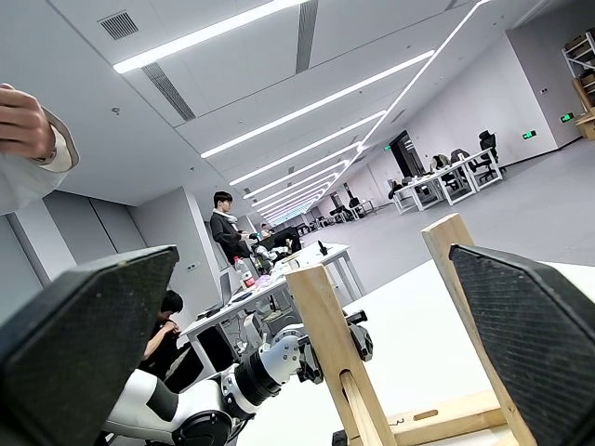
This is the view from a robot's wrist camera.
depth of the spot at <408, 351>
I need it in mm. About 525 mm
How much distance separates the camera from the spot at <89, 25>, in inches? About 67.7 in
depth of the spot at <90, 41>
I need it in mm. About 1818 mm
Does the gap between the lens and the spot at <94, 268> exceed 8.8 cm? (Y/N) N
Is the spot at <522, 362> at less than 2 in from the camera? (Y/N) N
